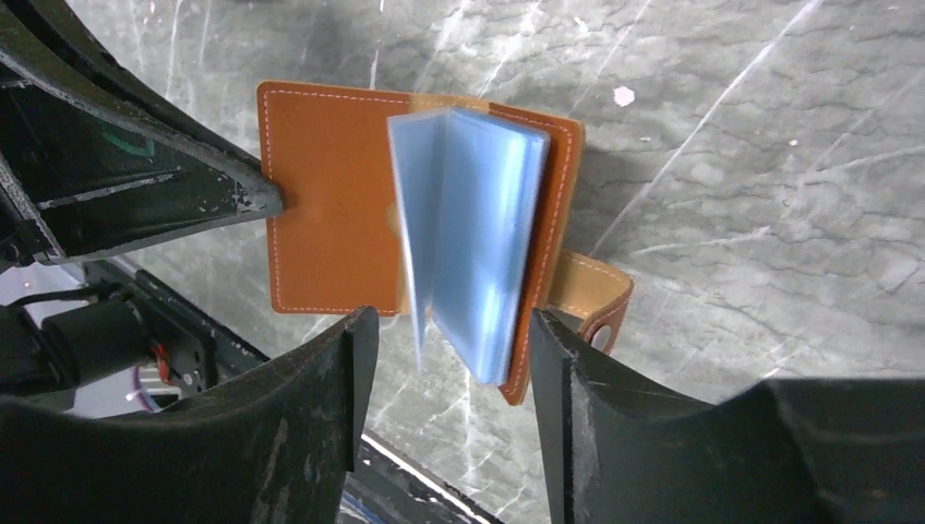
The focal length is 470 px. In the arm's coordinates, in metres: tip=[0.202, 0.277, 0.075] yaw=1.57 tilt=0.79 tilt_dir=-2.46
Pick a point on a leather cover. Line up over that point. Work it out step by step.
Leather cover: pixel (332, 242)
Going straight down, the gripper lands at: (483, 301)
Error right in the picture: about -0.083 m
Error up in the picture: about 0.008 m
Picture right, in the arm's axes = (cos(yaw), sin(yaw)) = (cos(1.57), sin(1.57)) = (0.001, 1.000)
Picture up, in the arm's axes = (-sin(yaw), cos(yaw)) = (-1.000, 0.001)
Move = error right * picture right + error up * picture up = -0.083 * (0.001, 1.000) + 0.008 * (-1.000, 0.001) = (-0.008, -0.083) m
Target = tip + move = (0.202, 0.277) + (-0.008, -0.083) = (0.194, 0.194) m
Distance to move = sqrt((-0.008)^2 + (-0.083)^2) = 0.083 m
Already lined up (within 0.02 m)? 0.083 >= 0.02, so no
